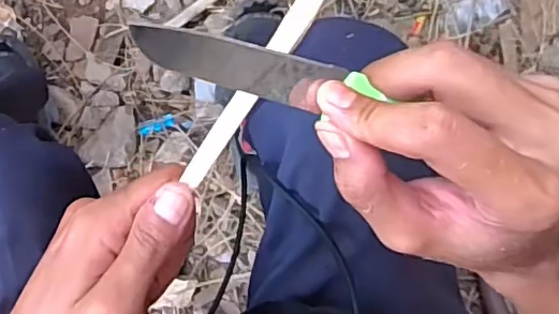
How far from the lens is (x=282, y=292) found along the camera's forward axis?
0.531 metres

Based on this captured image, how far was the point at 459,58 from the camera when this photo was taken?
24.8cm

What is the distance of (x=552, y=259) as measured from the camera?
0.311 meters

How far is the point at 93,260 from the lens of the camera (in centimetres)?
26.8

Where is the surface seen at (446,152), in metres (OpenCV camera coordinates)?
(0.056, -0.002, 0.230)

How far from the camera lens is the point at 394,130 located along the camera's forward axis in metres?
0.236

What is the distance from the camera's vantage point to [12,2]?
97.8cm

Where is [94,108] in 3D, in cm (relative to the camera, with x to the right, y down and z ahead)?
(-30.5, -8.0, 96.3)

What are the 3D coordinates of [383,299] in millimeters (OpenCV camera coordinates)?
(74, 109, 503)

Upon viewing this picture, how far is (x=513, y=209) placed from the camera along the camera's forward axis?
0.794 ft

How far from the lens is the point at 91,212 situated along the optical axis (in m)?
0.276

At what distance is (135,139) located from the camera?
97.6cm
